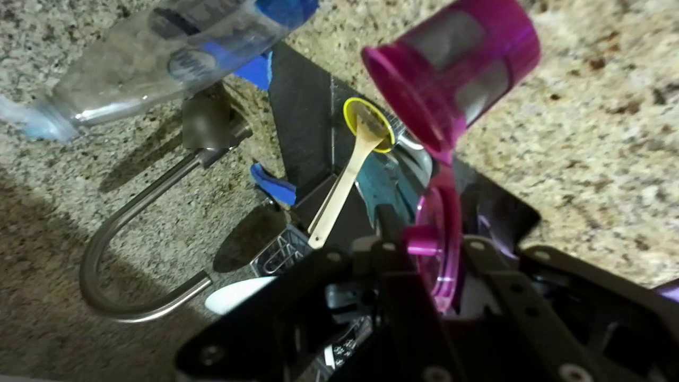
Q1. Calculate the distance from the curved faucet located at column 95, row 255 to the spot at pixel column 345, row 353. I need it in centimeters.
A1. Straight line: 52 centimeters.

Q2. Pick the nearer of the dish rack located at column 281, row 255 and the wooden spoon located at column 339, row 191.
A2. It looks like the wooden spoon is nearer.

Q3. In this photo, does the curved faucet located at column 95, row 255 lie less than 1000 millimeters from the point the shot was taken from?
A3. yes

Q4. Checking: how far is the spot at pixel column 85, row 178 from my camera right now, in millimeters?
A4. Maybe 582 millimeters.

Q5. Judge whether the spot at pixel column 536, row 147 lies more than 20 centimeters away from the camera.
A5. yes

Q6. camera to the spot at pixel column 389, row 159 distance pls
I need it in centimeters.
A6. Around 60 centimeters.

